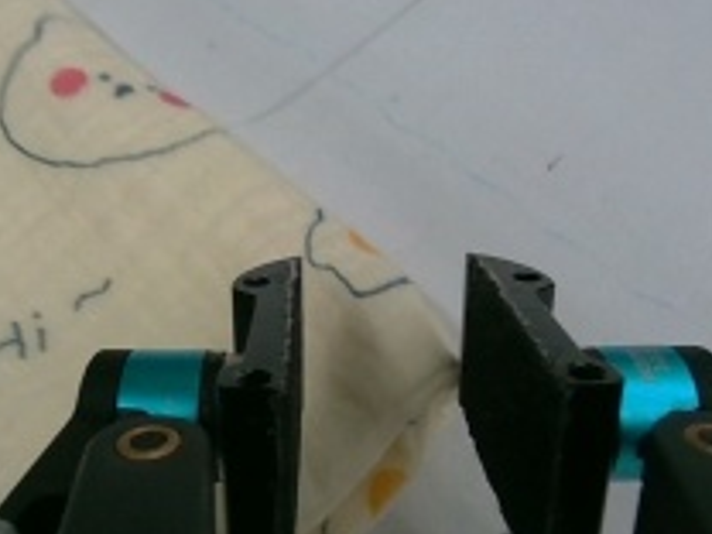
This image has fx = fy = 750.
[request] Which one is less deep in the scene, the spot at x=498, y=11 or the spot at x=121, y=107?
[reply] spot at x=121, y=107
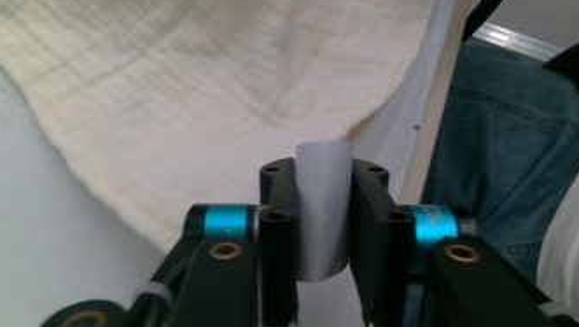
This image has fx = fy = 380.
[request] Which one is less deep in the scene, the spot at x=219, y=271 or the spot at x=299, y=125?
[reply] spot at x=219, y=271
